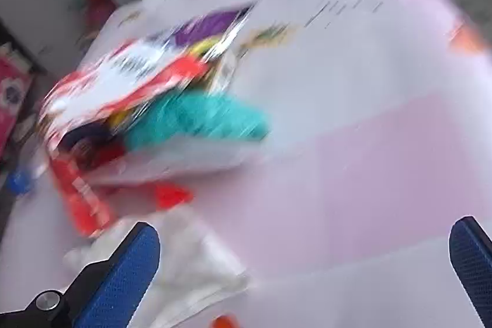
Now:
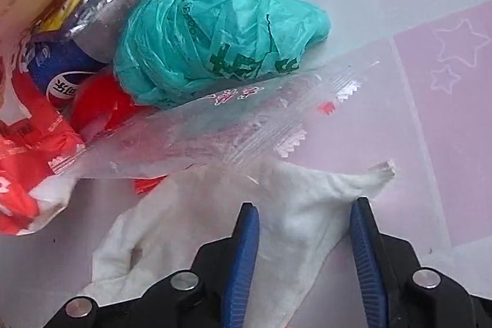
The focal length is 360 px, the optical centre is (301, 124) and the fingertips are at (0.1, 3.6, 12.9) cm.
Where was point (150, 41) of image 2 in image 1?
[147, 124]
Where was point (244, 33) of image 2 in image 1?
[208, 124]
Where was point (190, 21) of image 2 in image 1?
[177, 114]
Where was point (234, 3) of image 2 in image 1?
[206, 103]
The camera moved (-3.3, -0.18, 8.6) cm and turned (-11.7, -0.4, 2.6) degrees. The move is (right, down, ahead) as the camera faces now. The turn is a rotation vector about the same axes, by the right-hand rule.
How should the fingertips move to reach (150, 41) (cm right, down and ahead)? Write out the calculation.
Same point in image 1: (147, 124)
Lens distortion: too large to triangulate
Estimated depth ≈ 15.5 cm
Right of the camera ≈ -7.1 cm
Down from the camera ≈ -3.9 cm
From the fingertips = (right, down, depth) - fingertips = (-7.1, -3.9, 15.5) - (0.1, 3.6, 12.9) = (-7.2, -7.5, 2.6) cm
Between the fingers? no
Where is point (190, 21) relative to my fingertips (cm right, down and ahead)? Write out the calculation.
Same point in image 1: (177, 114)
Lens distortion: too large to triangulate
Estimated depth ≈ 14.7 cm
Right of the camera ≈ -4.8 cm
Down from the camera ≈ -4.5 cm
From the fingertips = (right, down, depth) - fingertips = (-4.8, -4.5, 14.7) - (0.1, 3.6, 12.9) = (-4.9, -8.1, 1.8) cm
Between the fingers? no
